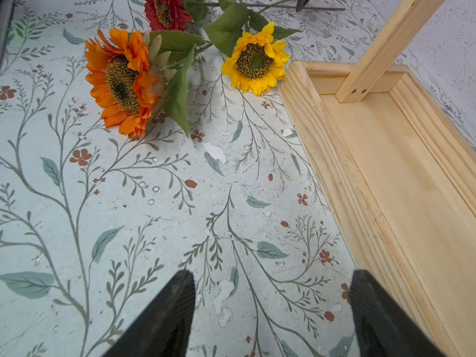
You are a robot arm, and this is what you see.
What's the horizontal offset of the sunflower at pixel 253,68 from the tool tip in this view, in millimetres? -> left 27
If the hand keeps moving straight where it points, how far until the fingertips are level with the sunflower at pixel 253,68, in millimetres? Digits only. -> 276
